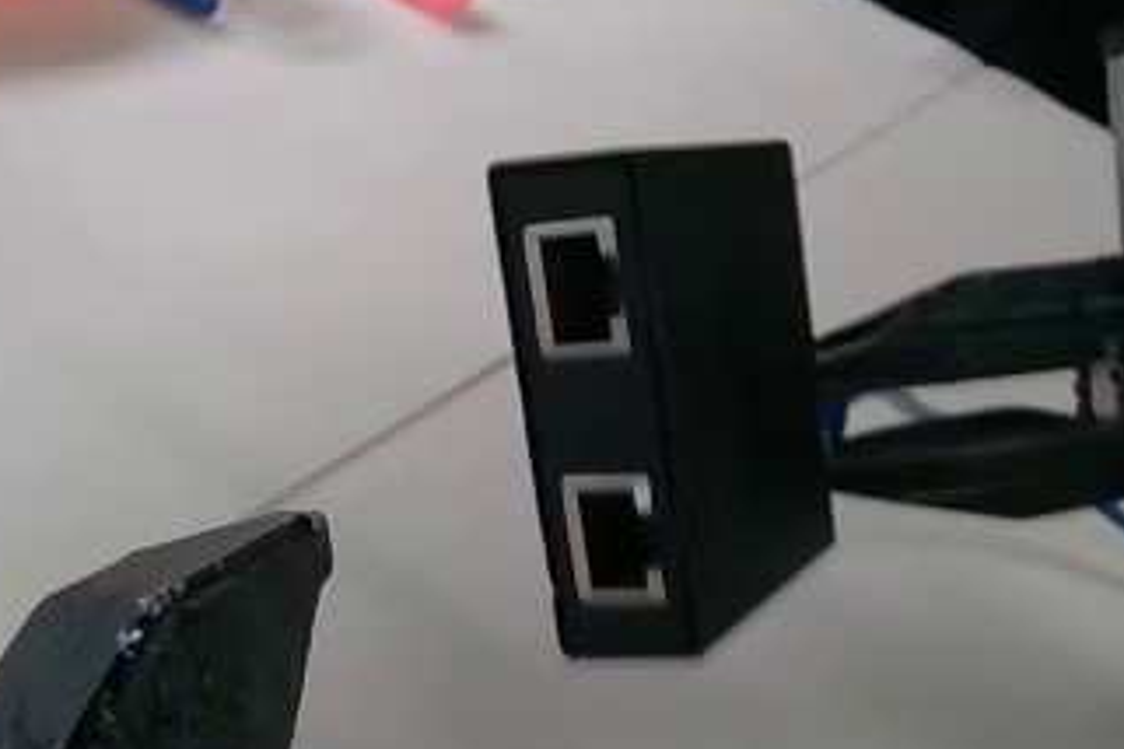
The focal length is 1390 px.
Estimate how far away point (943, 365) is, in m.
0.208
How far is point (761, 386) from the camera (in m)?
0.169
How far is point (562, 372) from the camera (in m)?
0.151
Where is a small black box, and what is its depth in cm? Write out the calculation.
Position in the image: (656, 274)
Edge pixels: (638, 152), (699, 652)
Size in pixels = √((699 − 638)² + (652 − 152)²) = 504 px
True size ≈ 5.5 cm
Depth = focal length × true size ÷ size in pixels = 1390 × 5.5 ÷ 504 = 15.2 cm
